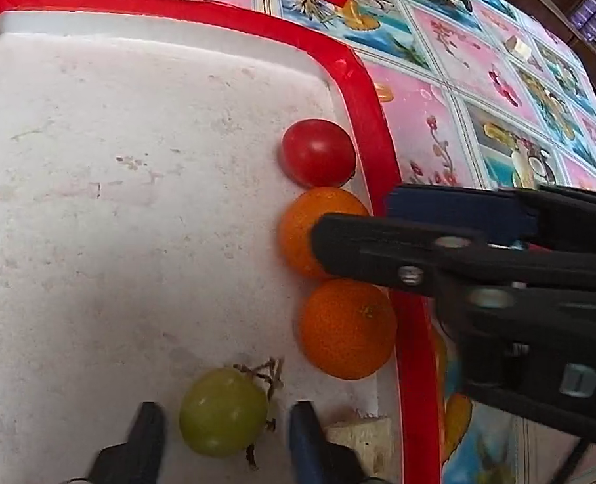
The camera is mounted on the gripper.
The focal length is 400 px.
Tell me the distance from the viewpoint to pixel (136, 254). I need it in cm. 13.5
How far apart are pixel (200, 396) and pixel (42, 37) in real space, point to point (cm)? 19.6
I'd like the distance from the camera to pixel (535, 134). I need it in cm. 33.0
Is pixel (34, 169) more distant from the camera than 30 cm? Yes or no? no
